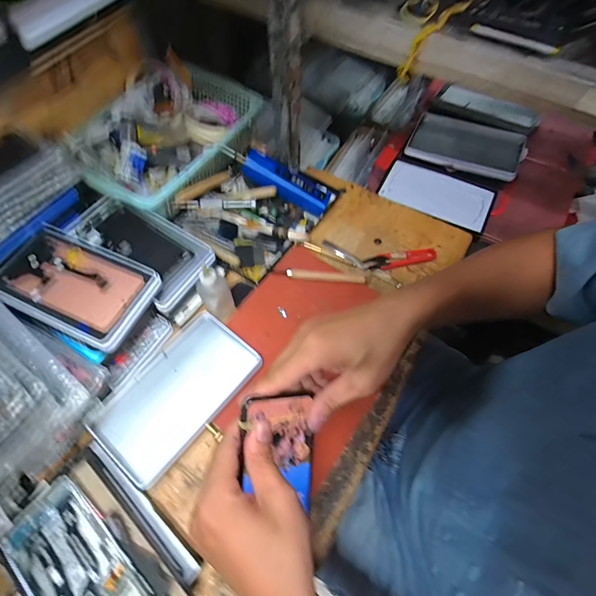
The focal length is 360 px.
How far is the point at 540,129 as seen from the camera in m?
0.57

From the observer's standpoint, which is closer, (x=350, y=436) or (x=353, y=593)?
(x=350, y=436)

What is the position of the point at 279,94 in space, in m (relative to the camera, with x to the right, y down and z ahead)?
(-0.025, -0.270, 0.475)

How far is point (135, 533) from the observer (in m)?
0.34

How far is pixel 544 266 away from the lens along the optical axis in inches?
13.60

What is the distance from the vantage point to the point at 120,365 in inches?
16.63

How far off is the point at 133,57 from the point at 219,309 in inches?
15.97

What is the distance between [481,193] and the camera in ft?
1.85

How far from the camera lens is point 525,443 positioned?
298 millimetres

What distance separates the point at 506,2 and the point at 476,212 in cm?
26.7

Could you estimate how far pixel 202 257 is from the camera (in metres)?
0.47

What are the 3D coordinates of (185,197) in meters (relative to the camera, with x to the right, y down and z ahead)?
(-0.172, -0.153, 0.545)

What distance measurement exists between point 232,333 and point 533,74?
409 millimetres

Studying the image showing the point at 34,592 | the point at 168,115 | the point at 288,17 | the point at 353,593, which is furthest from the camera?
the point at 168,115

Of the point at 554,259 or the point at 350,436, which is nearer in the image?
the point at 554,259

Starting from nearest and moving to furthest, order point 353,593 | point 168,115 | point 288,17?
point 288,17, point 353,593, point 168,115

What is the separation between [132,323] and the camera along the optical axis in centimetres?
40.4

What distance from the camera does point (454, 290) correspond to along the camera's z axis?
0.32m

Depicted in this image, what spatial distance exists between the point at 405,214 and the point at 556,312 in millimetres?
252

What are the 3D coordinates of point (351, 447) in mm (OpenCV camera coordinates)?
(58, 165, 394)

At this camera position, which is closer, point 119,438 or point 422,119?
point 119,438

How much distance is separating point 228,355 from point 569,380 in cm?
33.8

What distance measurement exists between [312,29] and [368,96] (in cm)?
42.9
